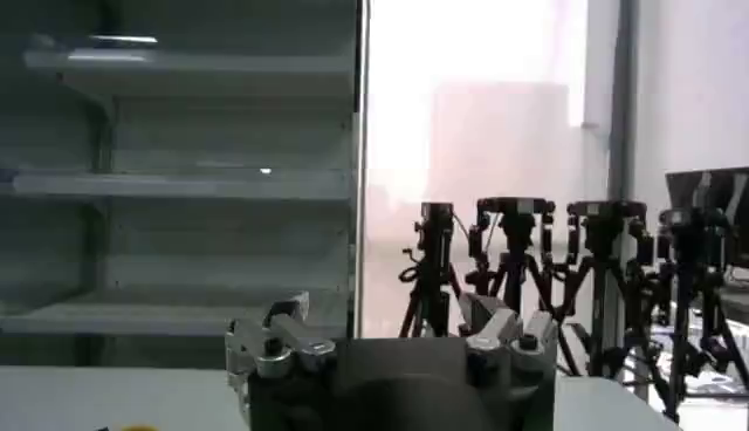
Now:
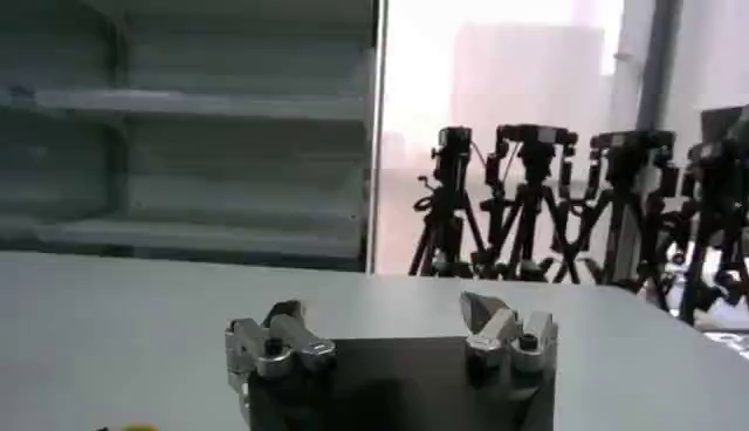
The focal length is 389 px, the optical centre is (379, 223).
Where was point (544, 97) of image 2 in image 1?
[520, 165]
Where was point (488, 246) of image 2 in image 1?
hidden
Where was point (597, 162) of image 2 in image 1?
[575, 228]
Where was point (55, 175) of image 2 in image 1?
[27, 259]
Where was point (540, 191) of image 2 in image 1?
[523, 261]
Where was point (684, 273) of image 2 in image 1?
[669, 335]
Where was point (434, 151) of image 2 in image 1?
[417, 225]
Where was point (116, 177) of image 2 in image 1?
[93, 255]
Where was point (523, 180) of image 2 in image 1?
[506, 250]
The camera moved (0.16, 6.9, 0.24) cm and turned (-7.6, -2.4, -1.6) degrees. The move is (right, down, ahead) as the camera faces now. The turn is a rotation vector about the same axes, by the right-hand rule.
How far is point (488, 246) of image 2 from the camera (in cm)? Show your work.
In image 1: hidden, so can't triangulate
Estimated depth ≈ 117.6 cm
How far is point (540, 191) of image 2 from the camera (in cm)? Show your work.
In image 1: (523, 261)
Lens distortion: small
Corrected for the turn = (523, 261) rotated by (7.6, 2.4, 1.6) degrees = (541, 214)
Disparity in y = 214 - 191 = 23 px
Pixels from centre = 214 - 223 = -9 px
Depth = (focal length * move down - pixels from centre * move ahead) / disparity = (389 * 6.9 - (-9) * 0.24) / 23 = (2684.1 - (-2.16)) / 23 = 2686.26 / 23 = 116.8 cm
